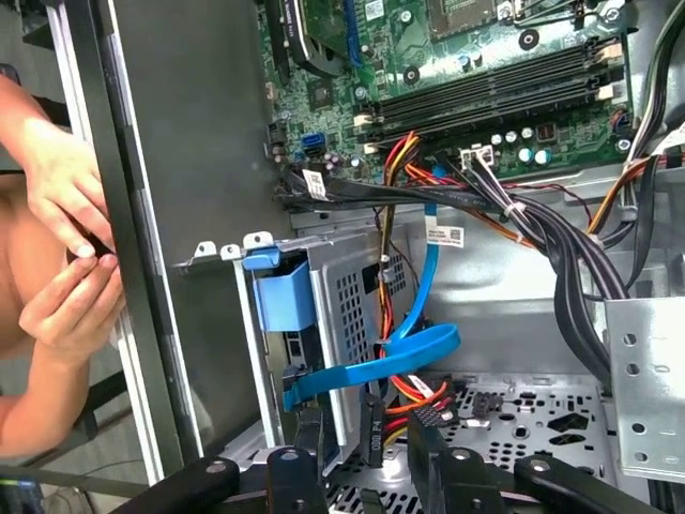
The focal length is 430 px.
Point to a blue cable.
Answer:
[397,360]

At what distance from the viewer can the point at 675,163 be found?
6.86 inches

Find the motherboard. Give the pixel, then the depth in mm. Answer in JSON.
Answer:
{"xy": [482, 65], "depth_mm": 270}

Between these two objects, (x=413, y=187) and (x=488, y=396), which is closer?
(x=413, y=187)

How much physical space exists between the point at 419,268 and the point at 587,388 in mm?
140

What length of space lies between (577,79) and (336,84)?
161 millimetres

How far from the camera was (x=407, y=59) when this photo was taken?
291 millimetres

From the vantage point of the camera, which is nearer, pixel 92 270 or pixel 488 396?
pixel 488 396

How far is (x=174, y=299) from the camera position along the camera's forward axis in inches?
8.73

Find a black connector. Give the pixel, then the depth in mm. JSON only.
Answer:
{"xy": [373, 428], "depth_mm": 155}

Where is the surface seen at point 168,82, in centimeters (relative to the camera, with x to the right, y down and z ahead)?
(-9.7, -10.2, 24.0)

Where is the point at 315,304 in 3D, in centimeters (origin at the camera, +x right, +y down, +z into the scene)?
(-1.2, 2.0, 20.2)

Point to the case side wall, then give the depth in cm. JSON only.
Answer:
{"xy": [182, 213], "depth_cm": 23.7}

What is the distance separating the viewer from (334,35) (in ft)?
0.911

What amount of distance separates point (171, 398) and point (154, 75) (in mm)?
173

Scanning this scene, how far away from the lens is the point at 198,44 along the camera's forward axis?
0.272m

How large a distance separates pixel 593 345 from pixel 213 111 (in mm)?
254

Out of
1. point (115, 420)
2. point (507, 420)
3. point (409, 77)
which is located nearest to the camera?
point (507, 420)

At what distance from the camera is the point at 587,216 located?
268 mm

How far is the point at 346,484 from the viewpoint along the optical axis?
21.3 cm

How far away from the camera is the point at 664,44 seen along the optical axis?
224 mm
